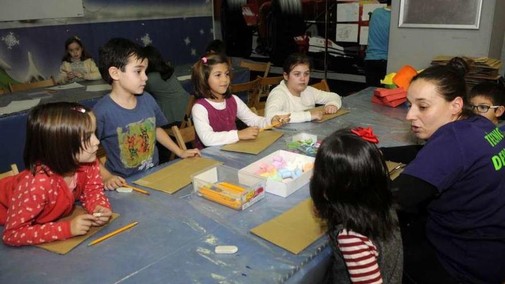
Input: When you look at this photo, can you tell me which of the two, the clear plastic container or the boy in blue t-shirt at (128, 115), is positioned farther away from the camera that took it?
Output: boy in blue t-shirt
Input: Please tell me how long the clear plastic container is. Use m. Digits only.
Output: 0.21
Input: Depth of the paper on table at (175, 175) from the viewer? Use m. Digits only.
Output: 1.64
